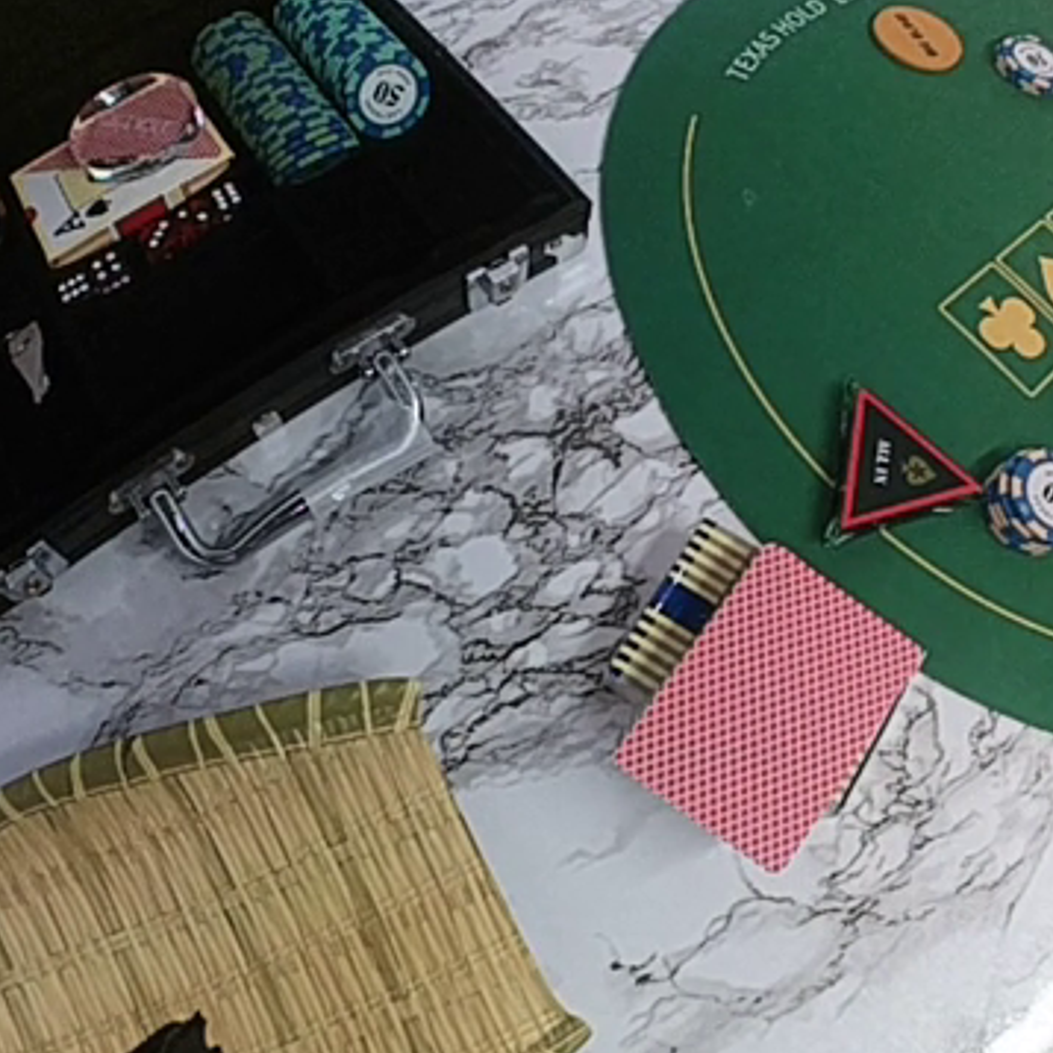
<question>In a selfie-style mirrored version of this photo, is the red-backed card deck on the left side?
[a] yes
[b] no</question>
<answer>a</answer>
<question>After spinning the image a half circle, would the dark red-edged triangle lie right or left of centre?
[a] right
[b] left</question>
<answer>b</answer>
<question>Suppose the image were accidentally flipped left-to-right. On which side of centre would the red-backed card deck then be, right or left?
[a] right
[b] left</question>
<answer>b</answer>
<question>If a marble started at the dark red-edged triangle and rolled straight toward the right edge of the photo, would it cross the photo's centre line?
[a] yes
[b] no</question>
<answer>b</answer>
